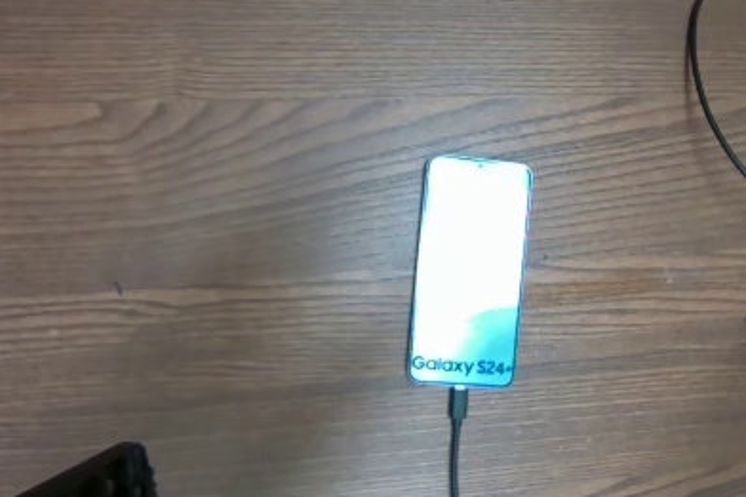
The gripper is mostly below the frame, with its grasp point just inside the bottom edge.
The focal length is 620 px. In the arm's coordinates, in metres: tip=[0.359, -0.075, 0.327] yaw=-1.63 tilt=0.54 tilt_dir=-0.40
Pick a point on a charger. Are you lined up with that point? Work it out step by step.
Charger: pixel (457, 486)
Where the gripper would land: (353, 333)
Gap right in the picture ≈ 0.074 m
Gap up in the picture ≈ -0.107 m
Picture right, in the arm's axes = (cos(yaw), sin(yaw)) = (cos(-1.63), sin(-1.63)) = (-0.059, -0.998)
Picture up, in the arm's axes = (-sin(yaw), cos(yaw)) = (0.998, -0.059)
Move = gap right × picture right + gap up × picture up = 0.074 × (-0.059, -0.998) + (-0.107) × (0.998, -0.059) = (-0.111, -0.068) m
New position = tip + move = (0.359, -0.075) + (-0.111, -0.068) = (0.248, -0.143) m
Length of the move = √((-0.111)² + (-0.068)²) = 0.130 m
Lined up (within 0.02 m)? 0.130 ≥ 0.02, so no
